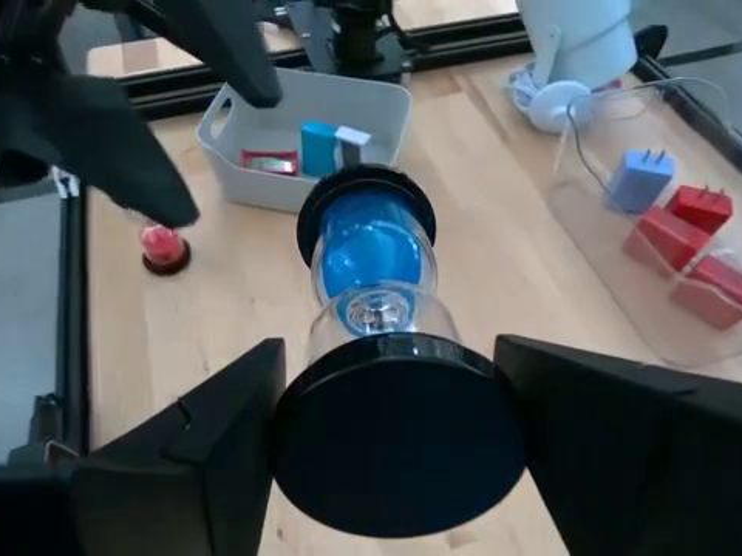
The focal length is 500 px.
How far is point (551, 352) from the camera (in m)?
0.08
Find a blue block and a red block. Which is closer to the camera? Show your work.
Blue block: at (640, 178), depth ≈ 49.5 cm
Red block: at (724, 306), depth ≈ 43.1 cm
Comparison: 43.1 < 49.5
Answer: red block
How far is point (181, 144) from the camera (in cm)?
59.5
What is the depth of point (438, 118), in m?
0.62
